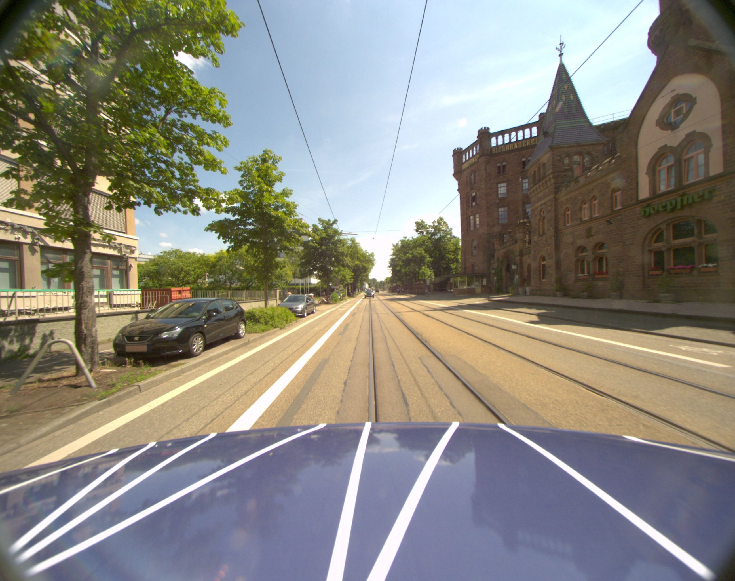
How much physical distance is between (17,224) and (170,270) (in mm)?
19934

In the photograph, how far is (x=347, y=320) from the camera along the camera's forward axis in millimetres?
13935

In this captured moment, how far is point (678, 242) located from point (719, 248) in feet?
5.91

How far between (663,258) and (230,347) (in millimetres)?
19975

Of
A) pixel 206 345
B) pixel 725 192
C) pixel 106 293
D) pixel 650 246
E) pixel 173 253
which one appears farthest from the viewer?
pixel 173 253

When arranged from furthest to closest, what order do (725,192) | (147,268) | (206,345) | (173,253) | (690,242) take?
(173,253)
(147,268)
(690,242)
(725,192)
(206,345)

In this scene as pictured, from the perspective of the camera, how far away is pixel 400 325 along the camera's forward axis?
36.8 ft

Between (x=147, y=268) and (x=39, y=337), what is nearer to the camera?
(x=39, y=337)

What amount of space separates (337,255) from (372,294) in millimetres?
20623

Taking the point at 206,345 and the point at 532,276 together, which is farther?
the point at 532,276

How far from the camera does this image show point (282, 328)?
11.8 m

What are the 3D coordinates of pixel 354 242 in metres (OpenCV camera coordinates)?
(-3.32, -11.40, 57.66)

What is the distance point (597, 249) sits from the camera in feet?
56.5

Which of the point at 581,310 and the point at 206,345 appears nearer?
the point at 206,345

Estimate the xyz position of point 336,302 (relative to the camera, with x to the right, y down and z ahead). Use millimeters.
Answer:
(-3988, 1127, 31498)

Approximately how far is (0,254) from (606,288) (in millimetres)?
33860

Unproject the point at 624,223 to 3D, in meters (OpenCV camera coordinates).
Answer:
(14.51, -3.94, 14.67)

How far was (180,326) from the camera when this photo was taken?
21.0ft

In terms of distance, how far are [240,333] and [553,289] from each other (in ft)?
73.8

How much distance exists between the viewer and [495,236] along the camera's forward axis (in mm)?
32916

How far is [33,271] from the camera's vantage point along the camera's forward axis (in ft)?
45.4

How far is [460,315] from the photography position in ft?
46.7

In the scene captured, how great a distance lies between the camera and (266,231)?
12.5 meters
